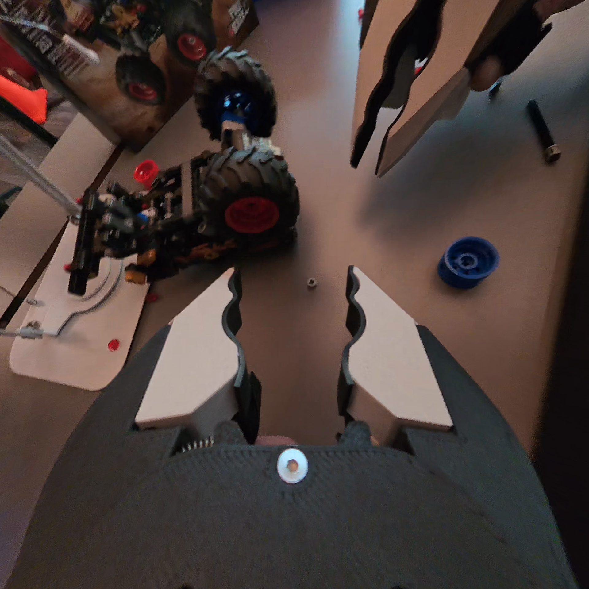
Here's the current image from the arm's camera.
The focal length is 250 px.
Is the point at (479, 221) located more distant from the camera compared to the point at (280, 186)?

yes

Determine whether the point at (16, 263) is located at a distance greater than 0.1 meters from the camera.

yes

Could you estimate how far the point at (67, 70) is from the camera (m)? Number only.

0.254

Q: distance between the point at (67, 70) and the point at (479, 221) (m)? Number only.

0.418

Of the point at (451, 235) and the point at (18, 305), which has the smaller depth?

point at (451, 235)

